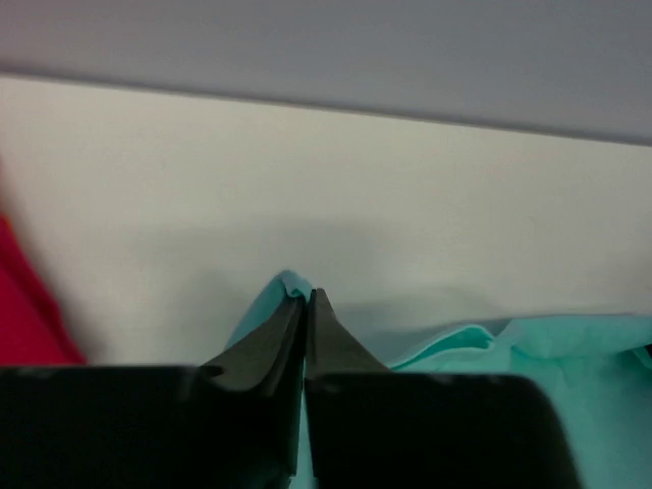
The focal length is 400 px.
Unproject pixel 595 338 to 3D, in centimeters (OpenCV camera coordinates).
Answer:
(25.8, 8.5, 37.6)

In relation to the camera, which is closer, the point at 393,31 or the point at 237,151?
the point at 393,31

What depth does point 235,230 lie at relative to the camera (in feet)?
0.99

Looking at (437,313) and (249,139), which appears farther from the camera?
(437,313)

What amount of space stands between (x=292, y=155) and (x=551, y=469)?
30.9cm

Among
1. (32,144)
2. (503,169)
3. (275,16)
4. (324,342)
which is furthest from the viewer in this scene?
(503,169)

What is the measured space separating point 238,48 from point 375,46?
3.49 inches

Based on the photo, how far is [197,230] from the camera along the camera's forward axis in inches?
11.48

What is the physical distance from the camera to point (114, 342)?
0.27 metres

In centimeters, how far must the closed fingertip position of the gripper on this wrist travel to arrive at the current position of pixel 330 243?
17.6

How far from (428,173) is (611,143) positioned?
0.814 ft

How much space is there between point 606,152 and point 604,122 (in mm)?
54

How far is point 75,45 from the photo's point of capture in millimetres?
241

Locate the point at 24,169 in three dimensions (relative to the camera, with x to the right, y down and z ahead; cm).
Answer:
(-19.7, -5.2, 26.1)

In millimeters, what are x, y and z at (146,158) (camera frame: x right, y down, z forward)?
(-127, -65, 285)

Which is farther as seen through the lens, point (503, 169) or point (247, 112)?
point (503, 169)

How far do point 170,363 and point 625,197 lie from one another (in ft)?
1.61

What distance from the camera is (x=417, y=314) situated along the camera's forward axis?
0.34m

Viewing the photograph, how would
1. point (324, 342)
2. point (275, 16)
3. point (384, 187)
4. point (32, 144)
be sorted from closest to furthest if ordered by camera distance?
point (324, 342) < point (275, 16) < point (32, 144) < point (384, 187)

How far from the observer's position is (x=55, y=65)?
10.19 inches

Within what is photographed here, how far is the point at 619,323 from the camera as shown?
1.260 feet

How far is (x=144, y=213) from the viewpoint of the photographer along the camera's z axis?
281 mm

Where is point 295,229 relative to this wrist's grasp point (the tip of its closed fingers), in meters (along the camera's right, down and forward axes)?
(-0.017, -0.032, 0.166)

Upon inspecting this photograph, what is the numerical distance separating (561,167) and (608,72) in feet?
0.39

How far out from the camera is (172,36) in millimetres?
241

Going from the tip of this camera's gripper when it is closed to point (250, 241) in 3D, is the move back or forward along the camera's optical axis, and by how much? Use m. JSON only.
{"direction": "forward", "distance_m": 0.154}

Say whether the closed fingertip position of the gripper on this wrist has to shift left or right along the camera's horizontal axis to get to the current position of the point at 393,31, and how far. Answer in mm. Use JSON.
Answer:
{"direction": "right", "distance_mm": 49}
